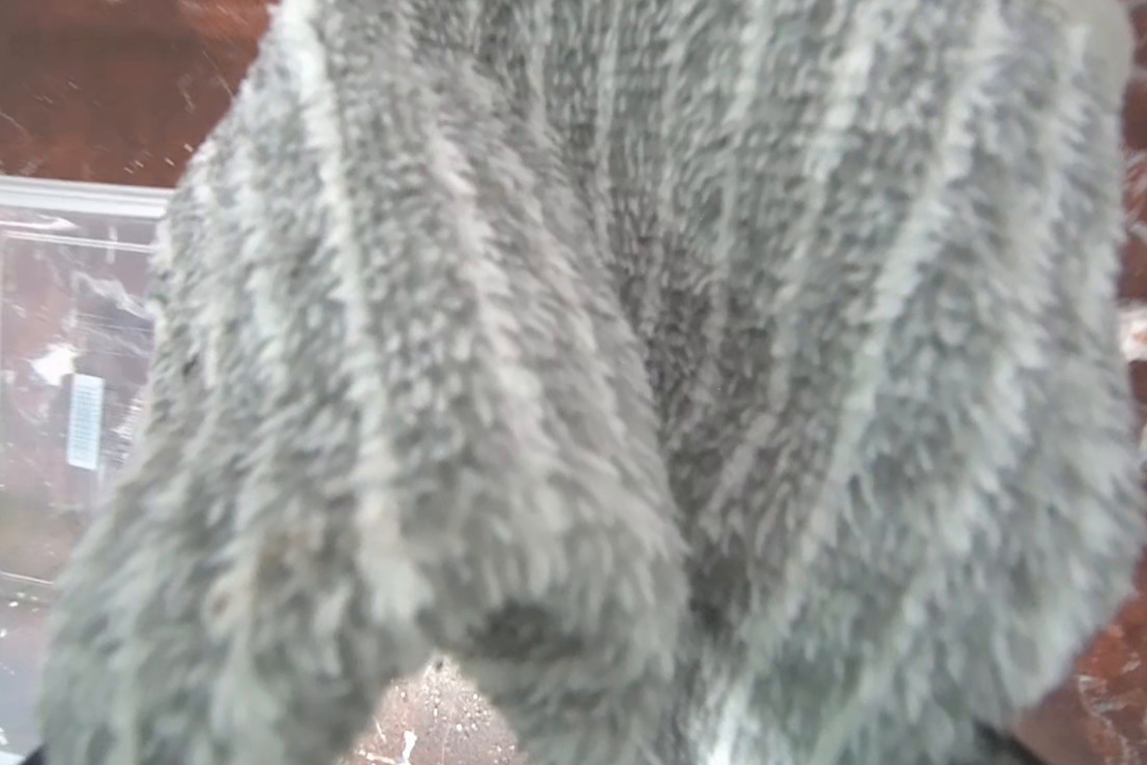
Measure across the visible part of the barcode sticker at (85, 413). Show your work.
Actual size ~ 3.6 cm
Edges: (81, 467), (88, 375)
Apparent size = sqrt((88 - 81)**2 + (467 - 375)**2) = 92 px
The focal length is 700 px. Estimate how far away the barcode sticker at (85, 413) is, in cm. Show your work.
Depth = focal length * actual size / apparent size = 700 * 3.6 / 92 = 27.4 cm
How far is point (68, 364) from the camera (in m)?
0.283
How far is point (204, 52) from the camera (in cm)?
26.4
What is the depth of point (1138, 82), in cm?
21.7
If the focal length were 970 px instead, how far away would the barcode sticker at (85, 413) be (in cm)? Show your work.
Depth = focal length * actual size / apparent size = 970 * 3.6 / 92 = 38.0 cm
